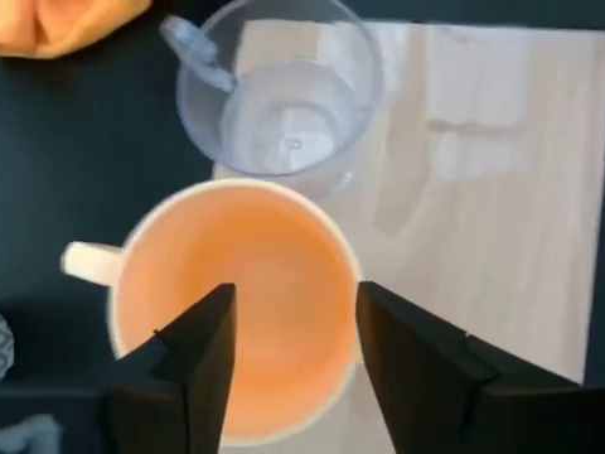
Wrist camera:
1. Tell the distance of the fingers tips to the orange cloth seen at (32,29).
314 mm
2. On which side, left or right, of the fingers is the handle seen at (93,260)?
left
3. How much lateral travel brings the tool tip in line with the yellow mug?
left by 18 mm
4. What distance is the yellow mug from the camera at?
162 mm
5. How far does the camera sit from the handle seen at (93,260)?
159 mm
